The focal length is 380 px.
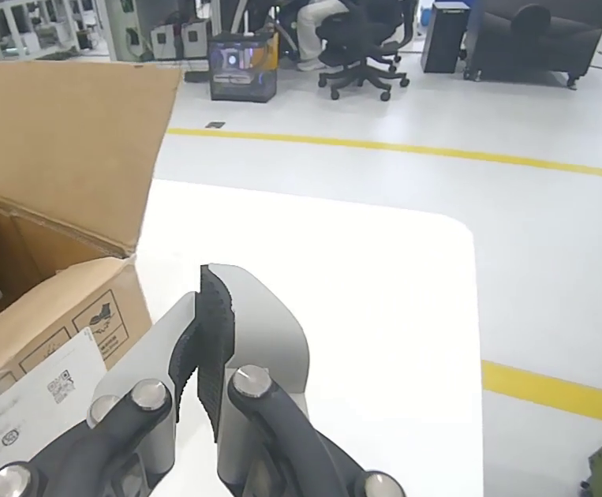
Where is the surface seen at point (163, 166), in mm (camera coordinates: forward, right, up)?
(2070, -776, 465)

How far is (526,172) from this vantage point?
216.7 centimetres

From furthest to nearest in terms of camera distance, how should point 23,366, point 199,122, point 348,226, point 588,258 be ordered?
point 199,122
point 588,258
point 348,226
point 23,366

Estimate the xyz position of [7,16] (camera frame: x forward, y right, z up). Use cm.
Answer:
(372.4, -320.1, 264.0)

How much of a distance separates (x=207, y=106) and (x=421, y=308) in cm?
273.2

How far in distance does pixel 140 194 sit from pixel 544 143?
2674 millimetres

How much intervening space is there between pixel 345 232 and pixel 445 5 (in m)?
3.48

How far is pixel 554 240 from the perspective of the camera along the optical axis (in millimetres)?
1718

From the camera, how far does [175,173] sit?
79.43 inches

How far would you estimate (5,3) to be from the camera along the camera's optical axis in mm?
3629

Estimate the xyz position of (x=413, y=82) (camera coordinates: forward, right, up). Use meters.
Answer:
(3.223, 0.807, 1.241)

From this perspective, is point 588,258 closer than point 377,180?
Yes

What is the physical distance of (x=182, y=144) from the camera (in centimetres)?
230.3

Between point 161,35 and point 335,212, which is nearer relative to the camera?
point 335,212

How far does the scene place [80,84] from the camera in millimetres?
263

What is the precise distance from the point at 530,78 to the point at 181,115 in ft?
8.84

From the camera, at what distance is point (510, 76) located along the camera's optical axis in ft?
10.79

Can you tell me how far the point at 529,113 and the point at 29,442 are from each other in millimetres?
3185

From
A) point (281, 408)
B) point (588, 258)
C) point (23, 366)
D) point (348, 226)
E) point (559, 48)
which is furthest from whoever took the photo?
point (559, 48)

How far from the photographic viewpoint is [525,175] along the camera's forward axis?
84.32 inches

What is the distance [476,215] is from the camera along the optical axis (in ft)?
6.00

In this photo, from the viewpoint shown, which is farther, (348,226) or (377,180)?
(377,180)

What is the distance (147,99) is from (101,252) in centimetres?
11.0
